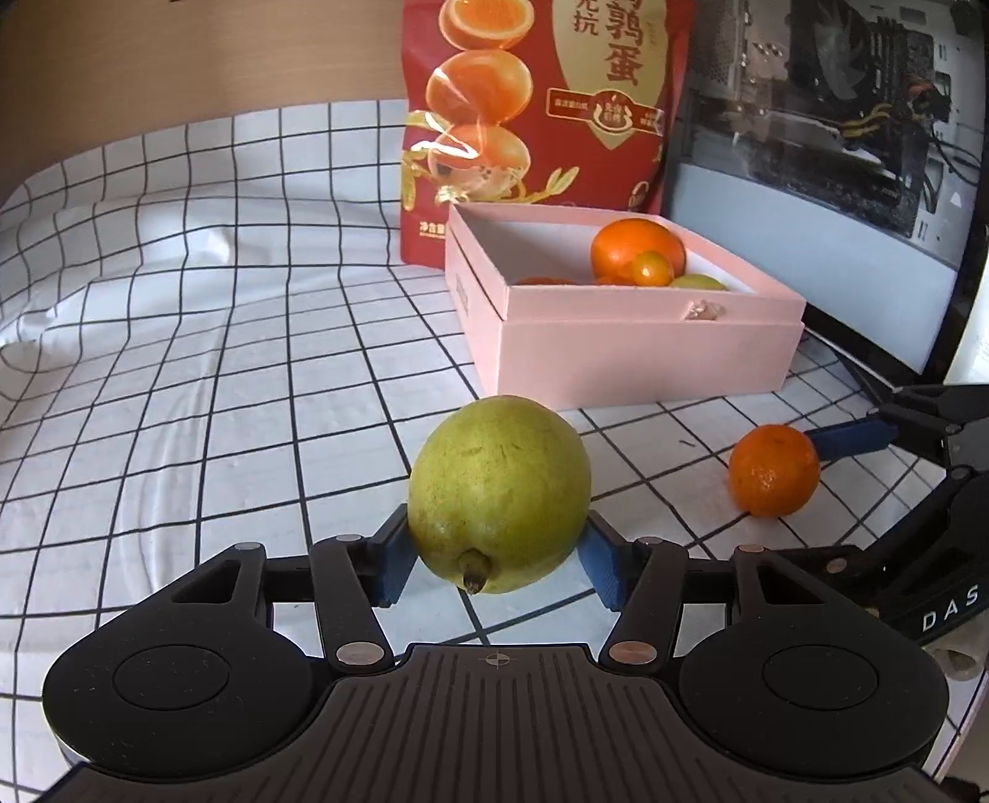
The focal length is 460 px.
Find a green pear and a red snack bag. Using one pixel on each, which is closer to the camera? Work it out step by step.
Green pear: at (499, 483), depth ~ 11.2 cm
Red snack bag: at (537, 101), depth ~ 31.6 cm
Depths: 11.2 < 31.6
Answer: green pear
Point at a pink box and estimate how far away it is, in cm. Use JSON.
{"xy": [568, 346], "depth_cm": 21.2}
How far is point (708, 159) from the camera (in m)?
0.422
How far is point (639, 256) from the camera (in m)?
0.284
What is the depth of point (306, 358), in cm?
26.5
